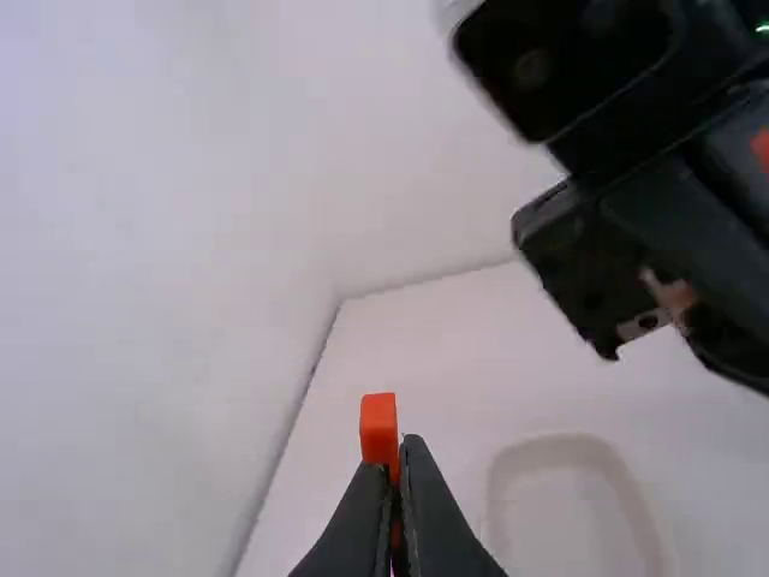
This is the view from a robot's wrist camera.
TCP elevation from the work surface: 344 mm
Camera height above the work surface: 413 mm
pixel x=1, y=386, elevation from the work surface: 301 mm
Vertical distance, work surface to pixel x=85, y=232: 370 mm
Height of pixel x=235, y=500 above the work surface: 33 mm
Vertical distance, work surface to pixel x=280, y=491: 0 mm
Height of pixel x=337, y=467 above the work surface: 0 mm
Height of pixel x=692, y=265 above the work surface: 358 mm
